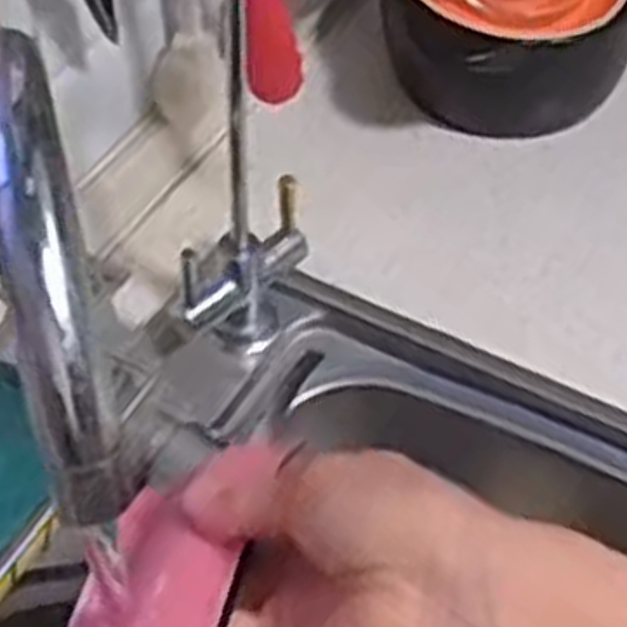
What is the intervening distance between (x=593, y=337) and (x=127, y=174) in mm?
297

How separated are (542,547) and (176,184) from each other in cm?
48.7

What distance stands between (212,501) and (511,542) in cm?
10.9

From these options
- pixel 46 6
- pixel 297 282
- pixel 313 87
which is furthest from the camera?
pixel 313 87

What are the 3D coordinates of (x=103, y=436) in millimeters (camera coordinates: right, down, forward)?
(-57, 34, 351)

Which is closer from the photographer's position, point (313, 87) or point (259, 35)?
point (259, 35)

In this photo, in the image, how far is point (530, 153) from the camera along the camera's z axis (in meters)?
0.816

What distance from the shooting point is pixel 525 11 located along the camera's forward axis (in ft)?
2.669

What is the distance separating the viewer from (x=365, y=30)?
0.830m

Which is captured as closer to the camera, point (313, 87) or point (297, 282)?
point (297, 282)

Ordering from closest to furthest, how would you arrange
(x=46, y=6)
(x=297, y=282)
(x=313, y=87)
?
(x=46, y=6) → (x=297, y=282) → (x=313, y=87)

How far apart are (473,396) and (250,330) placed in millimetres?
136

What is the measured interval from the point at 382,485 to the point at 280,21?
0.374m

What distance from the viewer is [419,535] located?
34.7 cm

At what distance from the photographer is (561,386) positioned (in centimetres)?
68.3

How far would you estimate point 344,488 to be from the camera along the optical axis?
14.38 inches

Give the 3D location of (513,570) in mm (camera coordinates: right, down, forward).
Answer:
(55, 70, 339)

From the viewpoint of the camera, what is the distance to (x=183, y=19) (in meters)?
0.756

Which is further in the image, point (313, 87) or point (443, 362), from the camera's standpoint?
point (313, 87)

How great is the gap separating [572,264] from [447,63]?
172 millimetres

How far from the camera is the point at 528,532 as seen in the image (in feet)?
1.133

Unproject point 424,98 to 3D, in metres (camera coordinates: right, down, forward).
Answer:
(0.076, -0.147, 0.844)

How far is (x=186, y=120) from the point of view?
2.529ft
